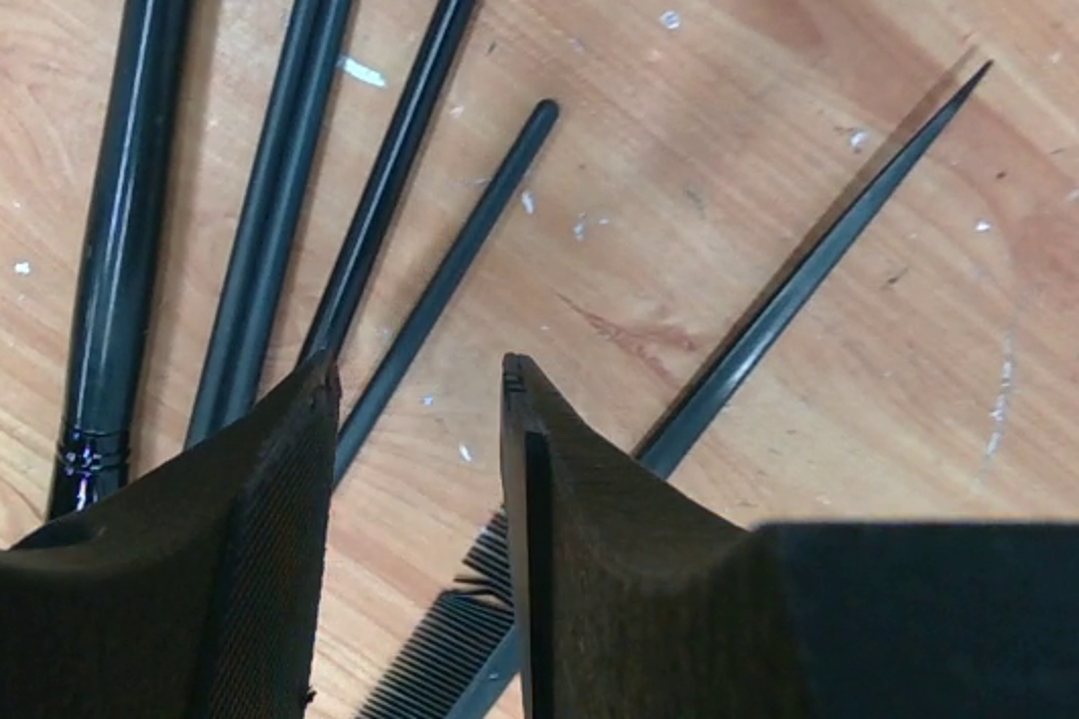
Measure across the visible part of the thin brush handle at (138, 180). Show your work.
Physical span ≈ 1.2 cm
Endpoints: (96, 175), (165, 184)
Span in the image = sqrt((165 - 96)^2 + (184 - 175)^2) = 70 px
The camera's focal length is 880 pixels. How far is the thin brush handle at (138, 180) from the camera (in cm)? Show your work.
Distance from the camera = focal length * physical span / span in the image = 880 * 1.2 / 70 = 15.1 cm
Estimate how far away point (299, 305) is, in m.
0.171
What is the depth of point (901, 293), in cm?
16.3
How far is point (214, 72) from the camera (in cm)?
15.6
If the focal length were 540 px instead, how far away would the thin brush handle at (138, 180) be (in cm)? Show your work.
Distance from the camera = focal length * physical span / span in the image = 540 * 1.2 / 70 = 9.3 cm
